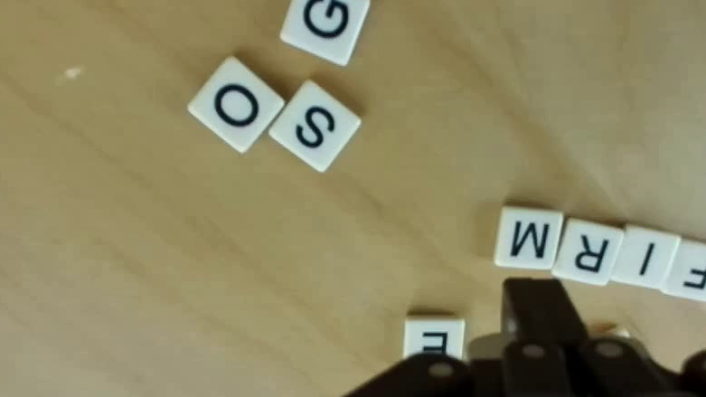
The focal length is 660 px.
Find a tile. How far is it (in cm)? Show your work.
Location: (326, 8)
Endpoints: (290, 4), (359, 32)
Size in the image = √((359 − 290)² + (32 − 4)²) = 74 px
Actual size ≈ 1.9 cm
Depth = focal length × actual size / size in the image = 660 × 1.9 / 74 = 16.9 cm
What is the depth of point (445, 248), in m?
0.202
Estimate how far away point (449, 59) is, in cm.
18.4
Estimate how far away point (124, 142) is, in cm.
18.0
